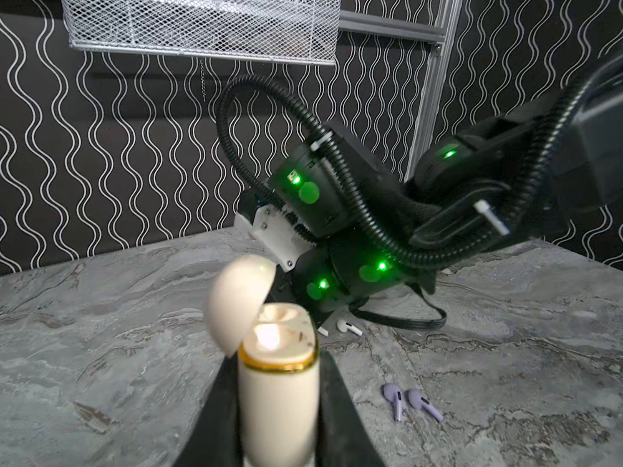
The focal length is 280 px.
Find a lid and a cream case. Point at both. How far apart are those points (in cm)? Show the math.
Lid: at (238, 302), depth ≈ 7.2 cm
Cream case: at (243, 330), depth ≈ 7.0 cm
Gap in the image plane ≈ 0.6 cm
Depth gap = 7.2 - 7.0 = 0.2 cm
Total distance = √(gap in the image plane² + depth gap²) = √(0.6² + 0.2²) = 0.6 cm
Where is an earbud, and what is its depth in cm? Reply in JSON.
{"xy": [391, 389], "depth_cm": 29.2}
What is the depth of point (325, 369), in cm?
7.7
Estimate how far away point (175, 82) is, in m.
0.512
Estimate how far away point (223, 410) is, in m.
0.063
